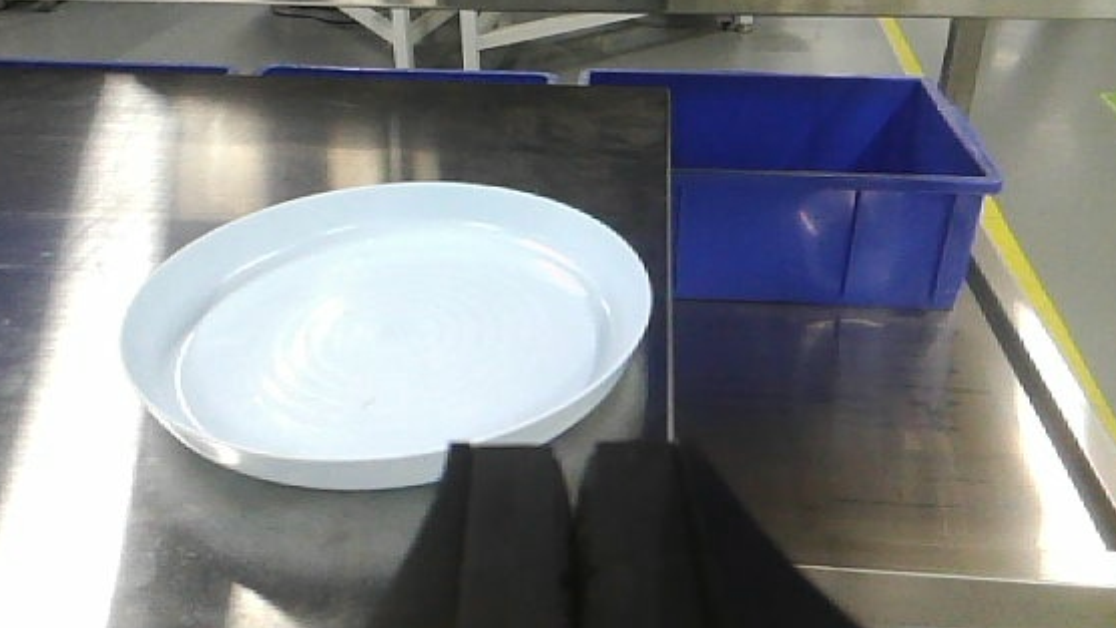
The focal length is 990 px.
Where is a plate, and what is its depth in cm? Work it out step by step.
Pixel: (342, 336)
Opposite edges: (126, 365), (648, 307)
Apparent size = √((648 − 126)² + (365 − 307)²) = 525 px
Physical size ≈ 17.4 cm
Distance from the camera = focal length × physical size / apparent size = 990 × 17.4 / 525 = 32.8 cm
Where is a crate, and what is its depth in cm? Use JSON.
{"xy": [819, 187], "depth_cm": 109.2}
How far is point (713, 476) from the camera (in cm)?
10.5
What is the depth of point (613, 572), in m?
0.090
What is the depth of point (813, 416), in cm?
100.1
